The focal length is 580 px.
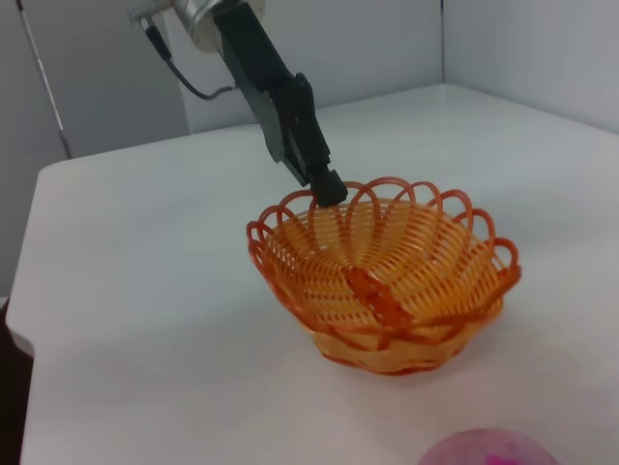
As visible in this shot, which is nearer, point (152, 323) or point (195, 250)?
point (152, 323)

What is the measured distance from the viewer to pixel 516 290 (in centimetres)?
35.8

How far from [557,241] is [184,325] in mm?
258

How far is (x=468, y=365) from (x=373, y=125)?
0.479 metres

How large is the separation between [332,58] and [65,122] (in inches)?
21.83

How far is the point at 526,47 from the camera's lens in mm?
708

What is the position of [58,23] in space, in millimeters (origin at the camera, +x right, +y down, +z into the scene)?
(-439, -358, 1008)

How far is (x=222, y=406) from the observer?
0.297 metres

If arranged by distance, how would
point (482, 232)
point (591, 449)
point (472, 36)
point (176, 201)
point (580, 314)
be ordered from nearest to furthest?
point (591, 449) < point (580, 314) < point (482, 232) < point (176, 201) < point (472, 36)

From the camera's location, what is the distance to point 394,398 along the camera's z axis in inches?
11.28

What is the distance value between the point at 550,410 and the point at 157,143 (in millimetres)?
639

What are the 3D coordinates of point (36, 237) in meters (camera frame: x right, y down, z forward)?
(-0.251, 0.004, 0.532)

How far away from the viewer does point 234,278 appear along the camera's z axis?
41.6 cm

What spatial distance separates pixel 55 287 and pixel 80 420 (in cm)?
16.6

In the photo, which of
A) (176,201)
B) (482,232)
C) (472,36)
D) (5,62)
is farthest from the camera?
(5,62)

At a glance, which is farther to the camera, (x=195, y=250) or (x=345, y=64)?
(x=345, y=64)

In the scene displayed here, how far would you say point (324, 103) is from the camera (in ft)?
2.816

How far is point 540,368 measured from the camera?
293 mm

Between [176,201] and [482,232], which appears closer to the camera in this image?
[482,232]

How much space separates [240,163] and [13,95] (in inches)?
25.39

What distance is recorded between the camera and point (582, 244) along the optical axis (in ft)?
1.308

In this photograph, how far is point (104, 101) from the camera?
3.513 ft

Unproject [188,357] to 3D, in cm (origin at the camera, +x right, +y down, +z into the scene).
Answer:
(-7.4, 7.1, 33.9)
